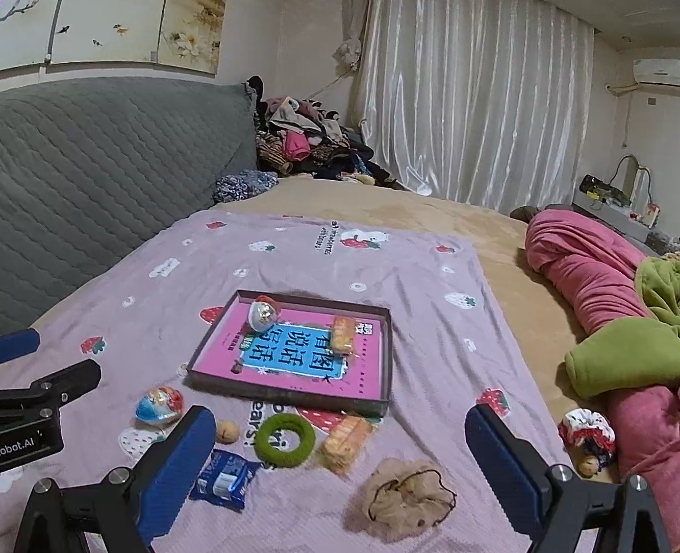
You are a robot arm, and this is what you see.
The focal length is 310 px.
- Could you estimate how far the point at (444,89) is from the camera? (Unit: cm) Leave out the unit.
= 219.6
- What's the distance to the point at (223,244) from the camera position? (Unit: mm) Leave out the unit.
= 844
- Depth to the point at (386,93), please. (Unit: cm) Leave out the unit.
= 228.8
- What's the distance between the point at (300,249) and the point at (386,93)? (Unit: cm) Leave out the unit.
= 212.0
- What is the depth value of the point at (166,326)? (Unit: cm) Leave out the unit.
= 53.1
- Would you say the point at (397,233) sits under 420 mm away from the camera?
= no
